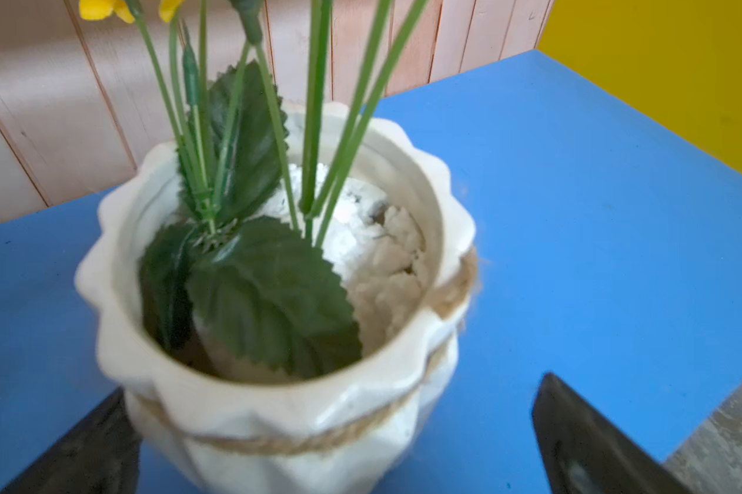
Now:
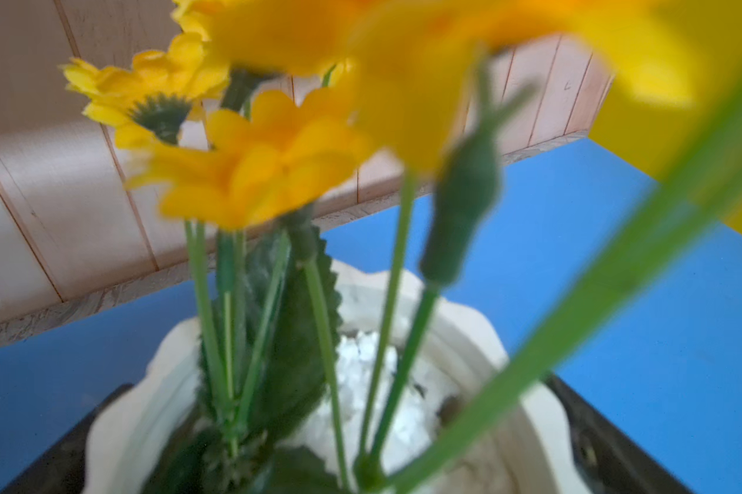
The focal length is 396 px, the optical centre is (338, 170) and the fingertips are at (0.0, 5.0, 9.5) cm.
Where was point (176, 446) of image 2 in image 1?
[167, 235]
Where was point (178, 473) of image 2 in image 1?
[171, 253]
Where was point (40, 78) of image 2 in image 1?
out of view
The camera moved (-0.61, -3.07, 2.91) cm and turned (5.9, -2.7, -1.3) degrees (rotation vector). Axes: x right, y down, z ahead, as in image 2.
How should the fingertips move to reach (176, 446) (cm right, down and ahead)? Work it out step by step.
Match in image 1: (167, 235)
Lens distortion: small
Corrected for the turn = (167, 235) rotated by (-5.9, 2.7, 1.3) degrees = (183, 272)
Disparity in y = 272 - 446 = -174 px
Pixels from centre = 272 - 170 = 102 px
Depth = (focal length * move down - pixels from centre * move ahead) / disparity = (396 * (-3.07) - 102 * 2.91) / (-174) = (-1215.72 - 296.82) / (-174) = -1512.54 / (-174) = 8.7 cm
Right of the camera: about -3.6 cm
Down from the camera: about 5.7 cm
From the fingertips = (right, down, depth) - fingertips = (-3.6, 5.7, 8.7) - (0.0, 5.0, 9.5) = (-3.6, 0.7, -0.8) cm
Between the fingers? maybe
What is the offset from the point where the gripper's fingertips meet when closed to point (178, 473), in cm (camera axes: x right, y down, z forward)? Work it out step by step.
Match in image 1: (171, 253)
Lens distortion: small
Corrected for the turn = (171, 253) rotated by (-5.9, 2.7, 1.3) degrees = (186, 291)
Disparity in y = 291 - 473 = -182 px
Pixels from centre = 291 - 170 = 121 px
Depth = (focal length * move down - pixels from centre * move ahead) / disparity = (396 * (-3.07) - 121 * 2.91) / (-182) = (-1215.72 - 352.11) / (-182) = -1567.83 / (-182) = 8.6 cm
Right of the camera: about -3.5 cm
Down from the camera: about 6.2 cm
From the fingertips = (right, down, depth) - fingertips = (-3.5, 6.2, 8.6) - (0.0, 5.0, 9.5) = (-3.5, 1.2, -0.9) cm
Between the fingers? maybe
